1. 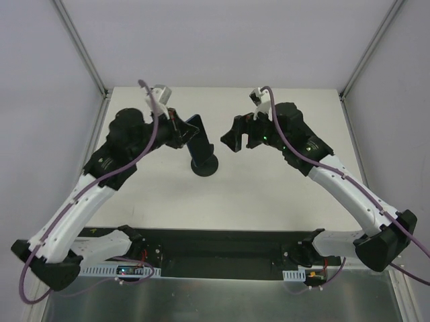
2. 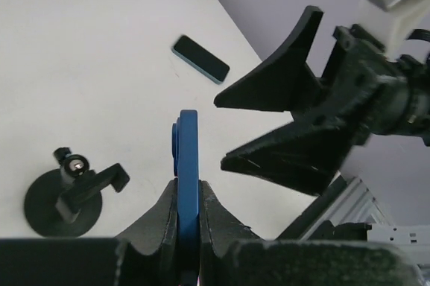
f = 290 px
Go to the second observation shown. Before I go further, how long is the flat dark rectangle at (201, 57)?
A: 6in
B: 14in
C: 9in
A
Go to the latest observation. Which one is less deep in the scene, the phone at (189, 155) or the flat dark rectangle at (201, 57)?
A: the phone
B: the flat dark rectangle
A
